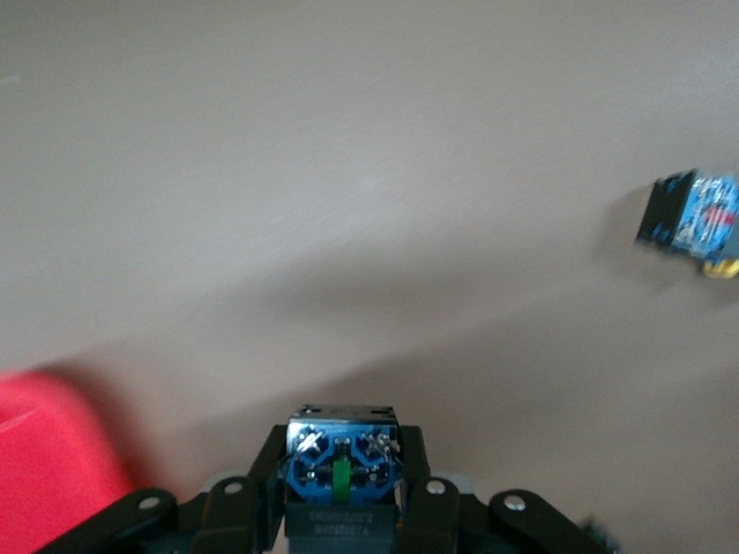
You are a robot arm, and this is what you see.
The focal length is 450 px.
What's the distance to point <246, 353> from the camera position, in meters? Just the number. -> 0.217
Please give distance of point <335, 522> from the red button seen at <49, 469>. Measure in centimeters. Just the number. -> 16.9
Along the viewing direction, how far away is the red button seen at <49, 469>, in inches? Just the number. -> 8.4
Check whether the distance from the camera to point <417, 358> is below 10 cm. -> No.
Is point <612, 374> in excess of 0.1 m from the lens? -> Yes.
